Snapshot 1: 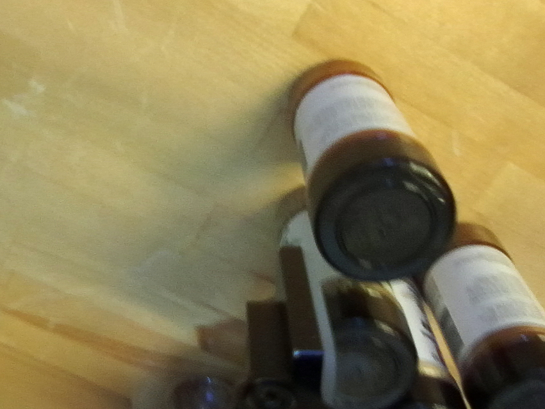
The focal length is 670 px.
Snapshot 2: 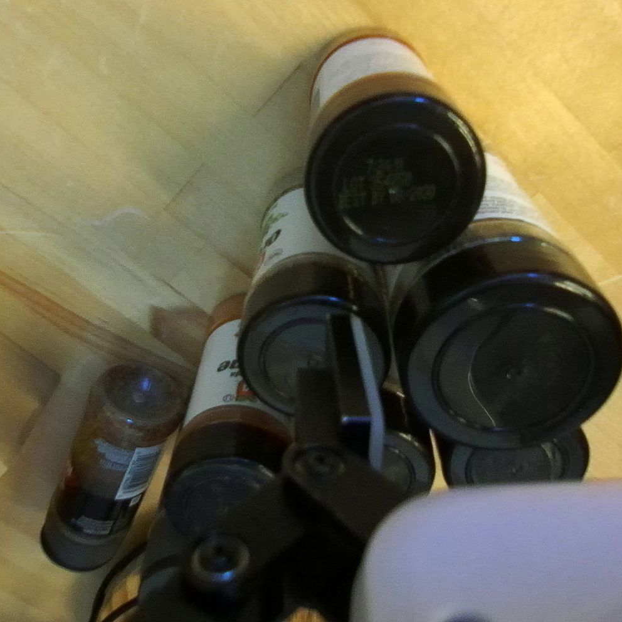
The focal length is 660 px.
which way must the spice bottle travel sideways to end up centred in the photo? right
